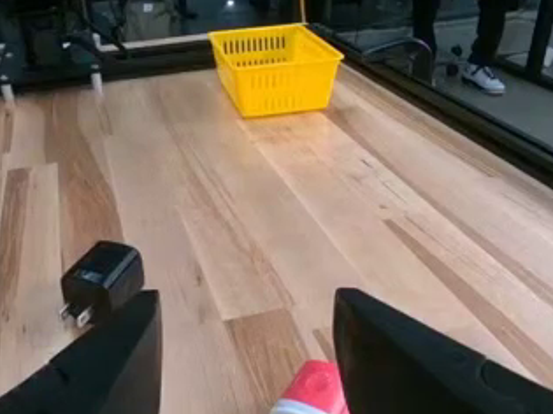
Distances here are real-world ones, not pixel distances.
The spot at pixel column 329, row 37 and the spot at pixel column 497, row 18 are 116.6in apart.
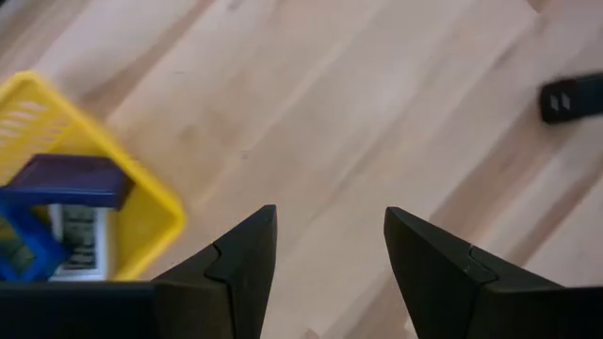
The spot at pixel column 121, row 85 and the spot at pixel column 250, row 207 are 4.7in apart.
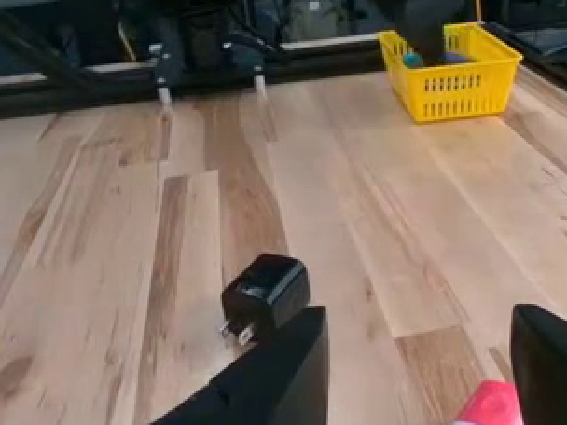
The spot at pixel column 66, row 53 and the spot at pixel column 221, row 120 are 27.5in apart.
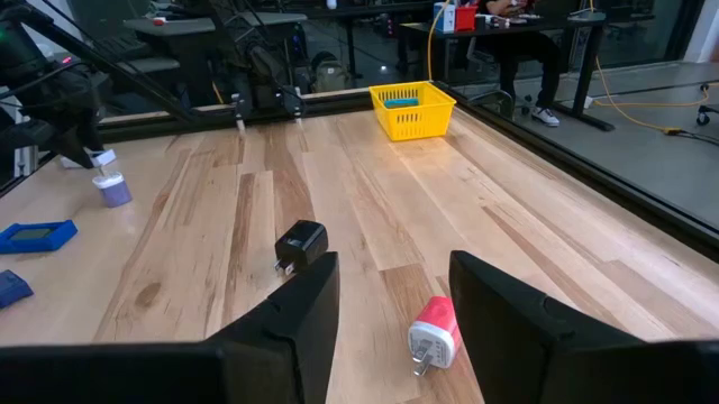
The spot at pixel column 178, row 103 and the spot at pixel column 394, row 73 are 142.2in apart.
